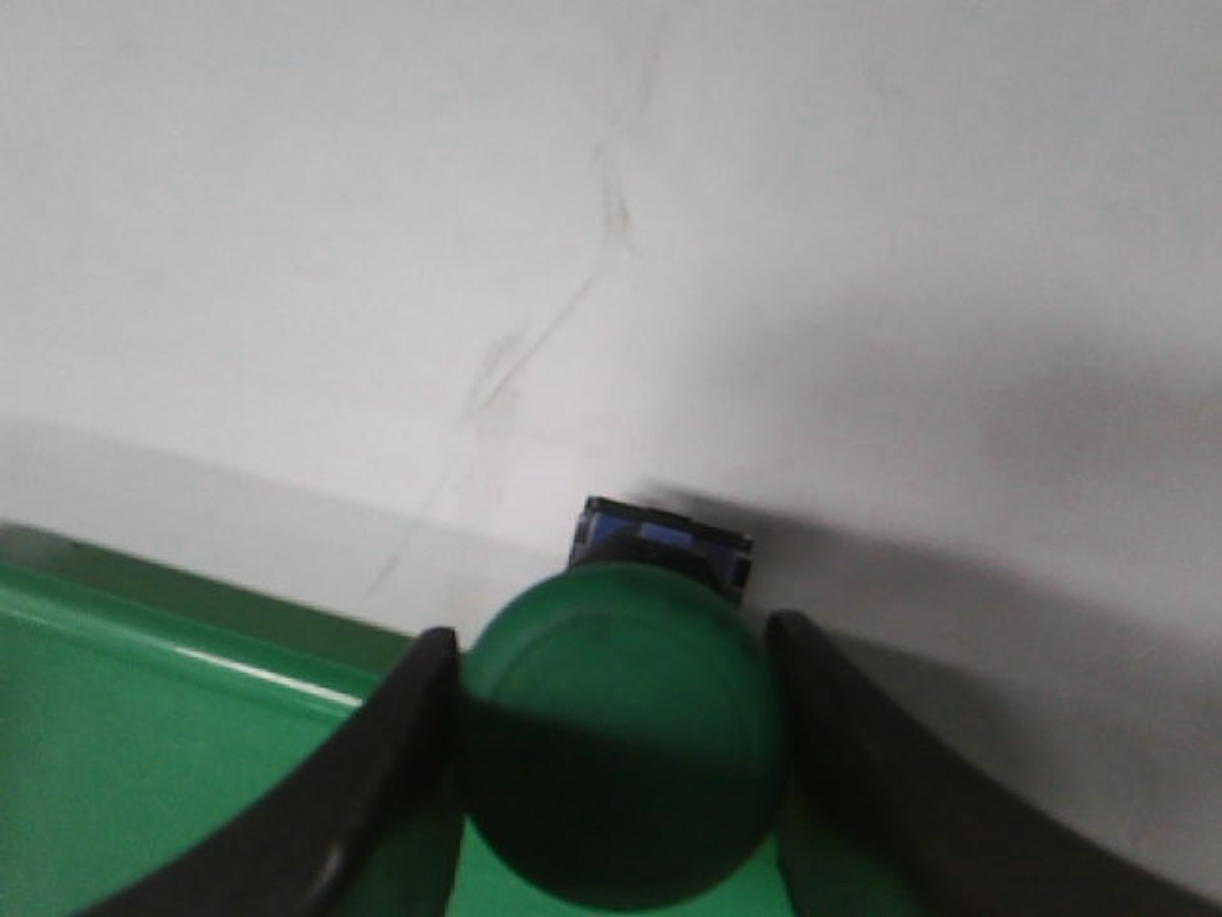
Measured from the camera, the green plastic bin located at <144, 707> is 208 mm away.
